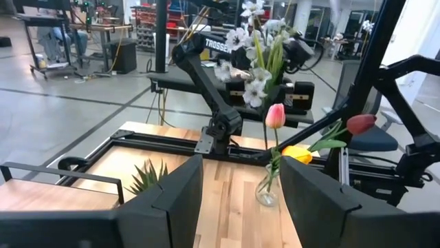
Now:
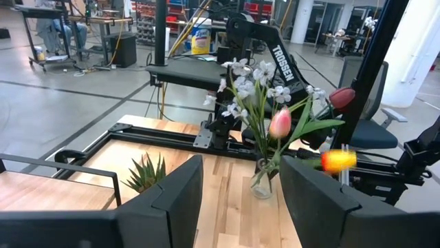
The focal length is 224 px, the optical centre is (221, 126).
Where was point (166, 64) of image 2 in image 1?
[166, 71]
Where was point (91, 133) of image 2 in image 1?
[92, 139]
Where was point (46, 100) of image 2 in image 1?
[47, 107]
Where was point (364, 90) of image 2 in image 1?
[361, 95]
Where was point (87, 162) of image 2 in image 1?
[90, 169]
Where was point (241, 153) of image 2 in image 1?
[242, 158]
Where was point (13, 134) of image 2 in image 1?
[14, 142]
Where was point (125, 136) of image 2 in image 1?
[127, 143]
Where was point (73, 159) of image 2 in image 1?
[76, 166]
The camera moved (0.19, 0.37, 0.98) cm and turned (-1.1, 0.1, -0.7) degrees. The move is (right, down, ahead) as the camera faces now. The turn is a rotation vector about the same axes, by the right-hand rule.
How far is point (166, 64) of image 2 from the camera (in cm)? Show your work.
Match in image 1: (166, 71)
Lens distortion: small
Without the rotation = (166, 71) rotated by (1.1, -0.1, 0.7) degrees = (166, 66)
Disparity in y = 66 - 64 = 2 px, too small to triangulate
Estimated depth ~ 106.0 cm
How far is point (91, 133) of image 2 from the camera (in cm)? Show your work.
Match in image 1: (92, 139)
Lens distortion: small
Without the rotation = (92, 139) rotated by (1.1, -0.1, 0.7) degrees = (91, 133)
Disparity in x = 91 - 91 = 0 px, too small to triangulate
Estimated depth ~ 222.1 cm
